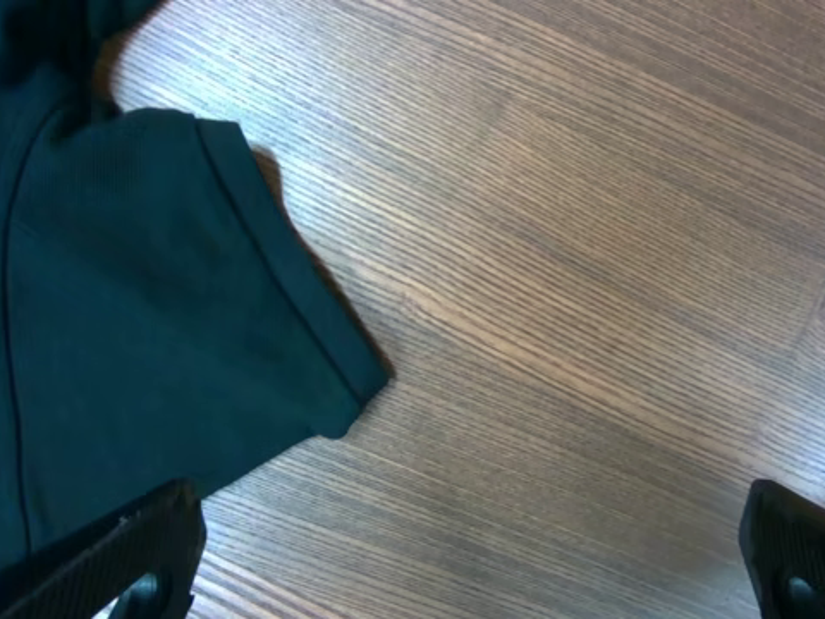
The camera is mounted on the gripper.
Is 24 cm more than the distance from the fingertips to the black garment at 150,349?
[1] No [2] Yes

[2] Yes

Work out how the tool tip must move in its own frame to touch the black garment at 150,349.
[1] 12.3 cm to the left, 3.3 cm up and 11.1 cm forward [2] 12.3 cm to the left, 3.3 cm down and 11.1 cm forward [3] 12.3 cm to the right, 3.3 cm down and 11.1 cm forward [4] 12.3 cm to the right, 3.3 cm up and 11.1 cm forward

[2] 12.3 cm to the left, 3.3 cm down and 11.1 cm forward

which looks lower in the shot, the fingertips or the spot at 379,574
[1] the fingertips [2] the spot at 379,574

[2] the spot at 379,574

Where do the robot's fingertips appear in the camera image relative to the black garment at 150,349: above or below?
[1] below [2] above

[1] below

